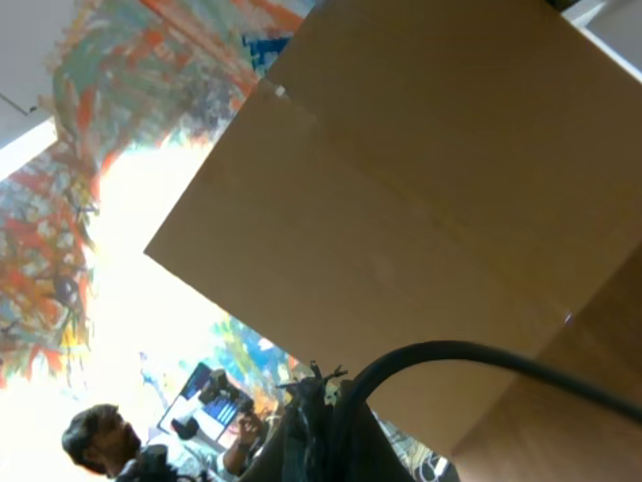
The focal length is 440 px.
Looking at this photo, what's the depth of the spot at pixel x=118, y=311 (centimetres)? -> around 265 cm
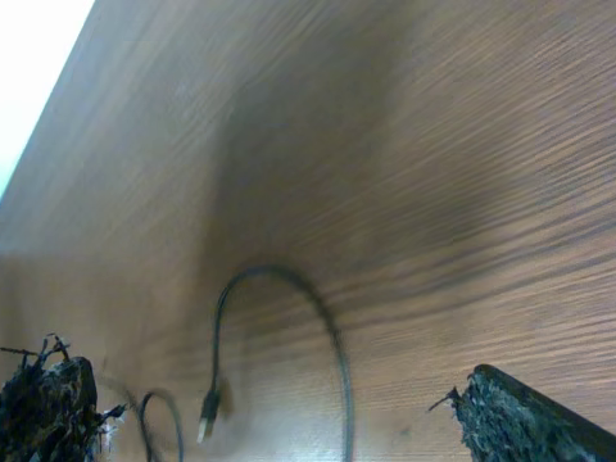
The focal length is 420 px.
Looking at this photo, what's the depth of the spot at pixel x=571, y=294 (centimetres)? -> around 17 cm
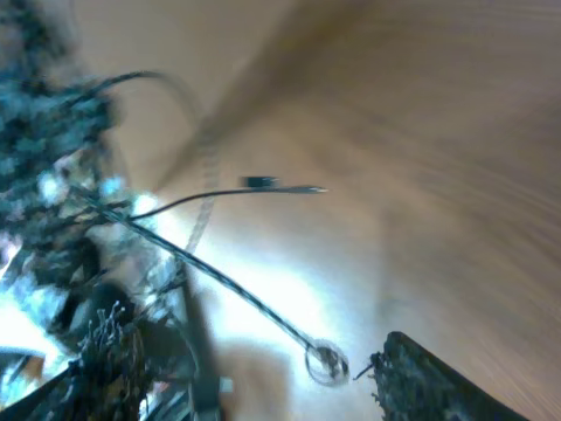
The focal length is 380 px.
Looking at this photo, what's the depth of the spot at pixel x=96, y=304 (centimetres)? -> around 40 cm
